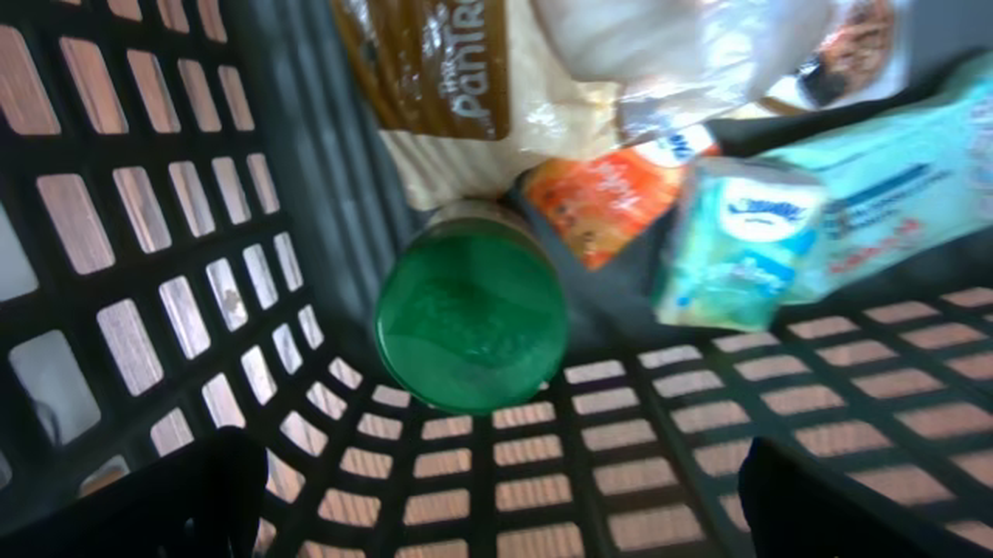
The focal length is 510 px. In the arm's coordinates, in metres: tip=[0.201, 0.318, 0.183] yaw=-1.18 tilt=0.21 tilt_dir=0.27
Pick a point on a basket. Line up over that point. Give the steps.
Basket: pixel (208, 223)
Going straight down, the gripper lands at: (490, 324)
Error right in the picture: about -0.100 m
Error up in the picture: about 0.030 m
Picture right, in the arm's axes = (cos(yaw), sin(yaw)) = (cos(-1.18), sin(-1.18)) = (0.381, -0.925)
Picture up, in the arm's axes = (-sin(yaw), cos(yaw)) = (0.925, 0.381)
Move = error right * picture right + error up * picture up = -0.100 * (0.381, -0.925) + 0.030 * (0.925, 0.381) = (-0.010, 0.104) m
Target = tip + move = (0.201, 0.318) + (-0.010, 0.104) = (0.191, 0.422) m
Distance to move = sqrt((-0.010)^2 + 0.104^2) = 0.104 m
Lined up before moving (within 0.02 m)? 0.104 >= 0.02, so no
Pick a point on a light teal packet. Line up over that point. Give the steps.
Light teal packet: pixel (902, 165)
Going straight down, the gripper lands at: (490, 324)
Error right in the picture: about 0.174 m
Error up in the picture: about 0.053 m
Picture right, in the arm's axes = (cos(yaw), sin(yaw)) = (cos(-1.18), sin(-1.18)) = (0.381, -0.925)
Picture up, in the arm's axes = (-sin(yaw), cos(yaw)) = (0.925, 0.381)
Move = error right * picture right + error up * picture up = 0.174 * (0.381, -0.925) + 0.053 * (0.925, 0.381) = (0.115, -0.141) m
Target = tip + move = (0.201, 0.318) + (0.115, -0.141) = (0.316, 0.177) m
Distance to move = sqrt(0.115^2 + (-0.141)^2) = 0.182 m
Lined up before moving (within 0.02 m)? 0.182 >= 0.02, so no
